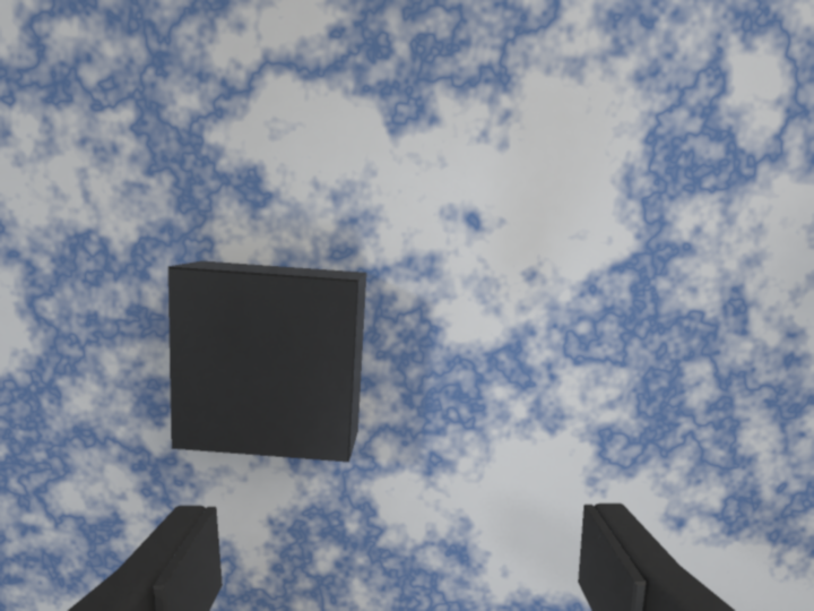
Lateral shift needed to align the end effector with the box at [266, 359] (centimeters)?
5.0 centimeters left
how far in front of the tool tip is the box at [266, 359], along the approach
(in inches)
2.5 inches
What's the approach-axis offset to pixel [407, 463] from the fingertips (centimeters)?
9.0 centimeters
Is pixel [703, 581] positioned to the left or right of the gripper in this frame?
right
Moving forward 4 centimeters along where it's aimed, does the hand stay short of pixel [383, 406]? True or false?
true
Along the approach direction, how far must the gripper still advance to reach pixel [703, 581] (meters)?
0.084 meters
